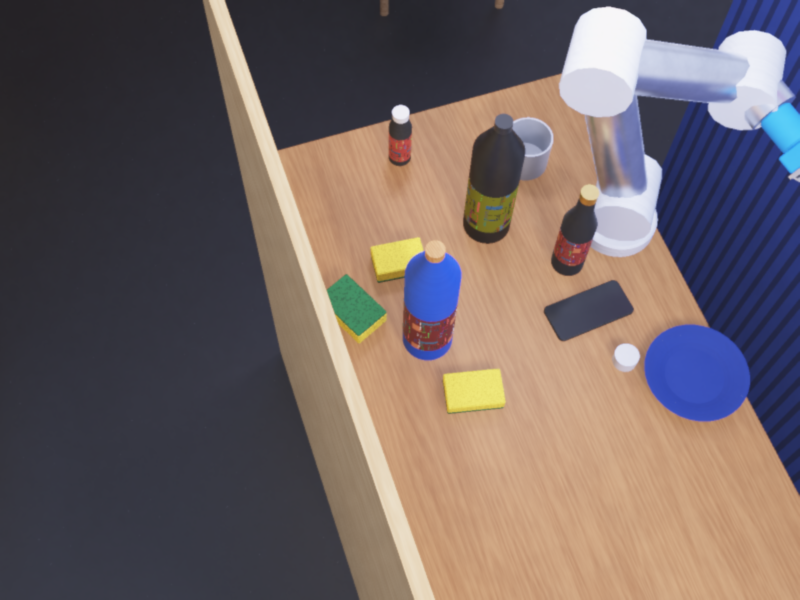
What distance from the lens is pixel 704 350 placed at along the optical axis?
1.77 m

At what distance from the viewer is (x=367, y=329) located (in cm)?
174.8

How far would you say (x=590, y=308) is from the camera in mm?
1797

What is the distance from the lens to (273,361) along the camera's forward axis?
9.025 ft

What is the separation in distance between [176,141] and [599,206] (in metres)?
1.70

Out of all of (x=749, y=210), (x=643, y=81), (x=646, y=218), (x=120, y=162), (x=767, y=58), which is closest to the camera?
(x=643, y=81)

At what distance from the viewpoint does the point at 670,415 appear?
171.7cm

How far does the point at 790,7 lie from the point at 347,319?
3.286 feet

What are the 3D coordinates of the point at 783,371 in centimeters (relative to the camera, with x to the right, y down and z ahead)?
(86.3, 16.1, 228.1)

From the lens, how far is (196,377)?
2726mm

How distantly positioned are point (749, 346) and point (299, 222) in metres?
1.49

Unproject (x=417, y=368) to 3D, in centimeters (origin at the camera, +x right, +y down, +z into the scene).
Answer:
(3.0, 11.8, 174.9)

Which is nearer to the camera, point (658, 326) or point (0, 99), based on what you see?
point (658, 326)

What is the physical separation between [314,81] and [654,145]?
1.07m

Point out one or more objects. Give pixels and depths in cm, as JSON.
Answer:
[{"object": "cap", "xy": [625, 357], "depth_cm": 173.7}, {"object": "plate", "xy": [697, 373], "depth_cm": 174.8}]

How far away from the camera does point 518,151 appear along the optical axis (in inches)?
65.02

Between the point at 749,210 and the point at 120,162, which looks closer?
the point at 749,210

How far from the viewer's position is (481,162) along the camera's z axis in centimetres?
165.9
